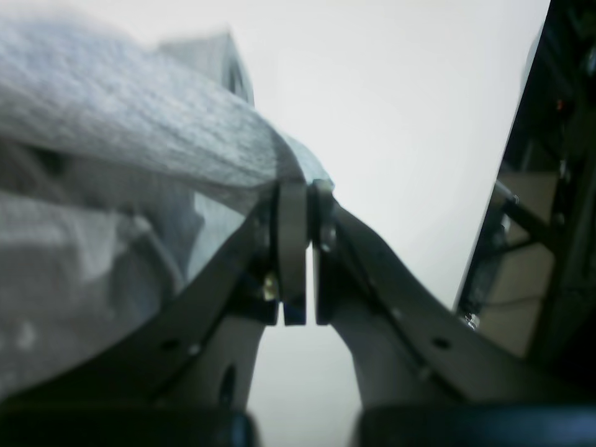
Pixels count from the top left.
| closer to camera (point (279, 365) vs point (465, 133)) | point (279, 365) |
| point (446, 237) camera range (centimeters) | 40.1 |
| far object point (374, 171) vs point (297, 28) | point (374, 171) |
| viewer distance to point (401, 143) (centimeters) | 34.4 |
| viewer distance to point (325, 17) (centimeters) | 28.3 |
